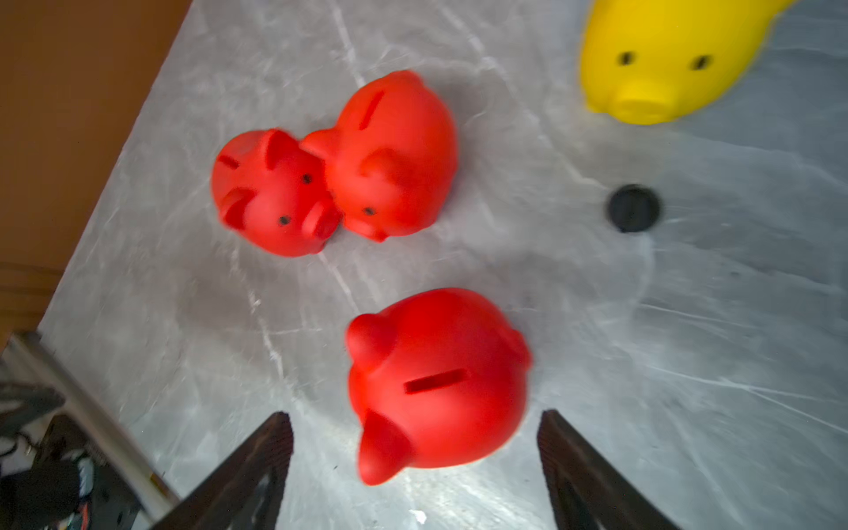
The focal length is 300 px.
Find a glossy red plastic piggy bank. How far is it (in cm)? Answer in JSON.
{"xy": [435, 358], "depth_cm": 15.7}
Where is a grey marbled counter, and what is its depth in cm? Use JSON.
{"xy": [687, 367], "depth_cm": 20.1}
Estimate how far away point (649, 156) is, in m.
0.23
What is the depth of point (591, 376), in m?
0.22
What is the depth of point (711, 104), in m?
0.23
